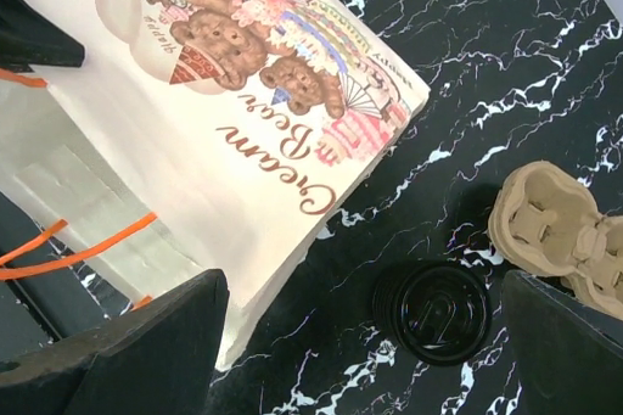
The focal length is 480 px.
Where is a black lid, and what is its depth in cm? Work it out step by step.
Pixel: (441, 318)
Edge pixels: (420, 358), (465, 267)
Apparent size = √((465 − 420)² + (358 − 267)²) = 102 px
Physical size ≈ 8.6 cm
Depth = focal length × physical size / apparent size = 480 × 8.6 / 102 = 40.5 cm
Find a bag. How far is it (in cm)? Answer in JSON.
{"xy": [233, 101], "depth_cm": 29.6}
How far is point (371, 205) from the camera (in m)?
0.501
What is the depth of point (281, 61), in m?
0.331
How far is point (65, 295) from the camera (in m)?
0.409
